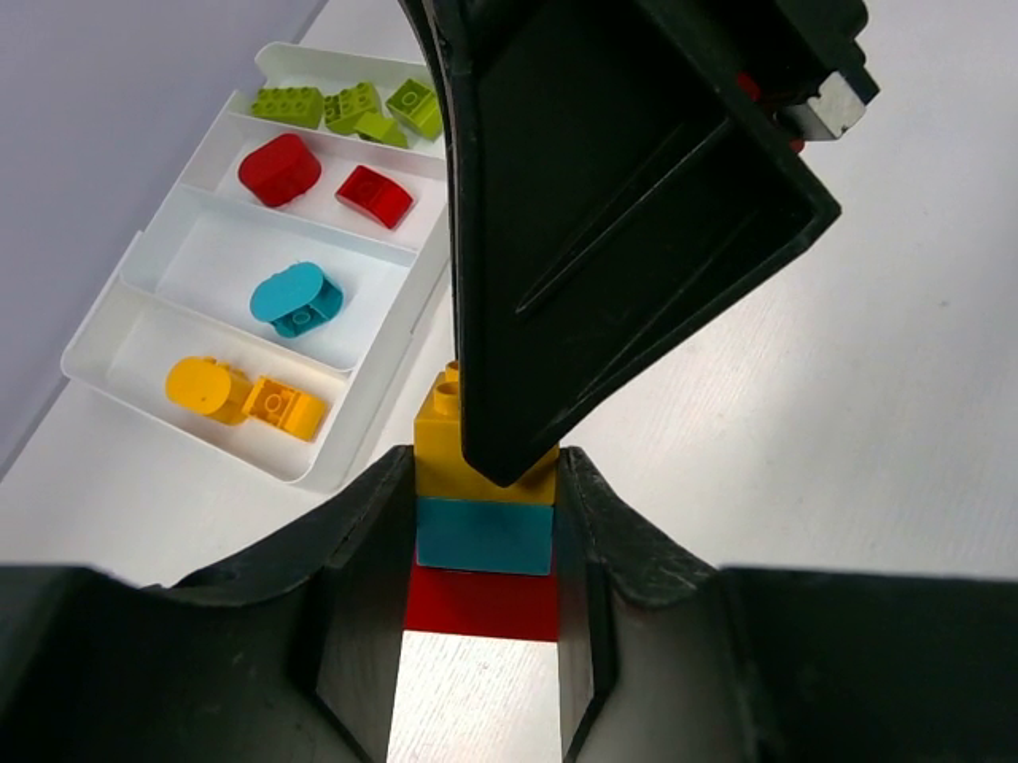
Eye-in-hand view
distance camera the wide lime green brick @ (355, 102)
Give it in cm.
About 52.9cm
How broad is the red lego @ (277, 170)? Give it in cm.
About 5.8cm
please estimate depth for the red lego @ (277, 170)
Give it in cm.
About 51.1cm
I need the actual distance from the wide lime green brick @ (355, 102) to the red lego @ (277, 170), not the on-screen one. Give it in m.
About 0.090m
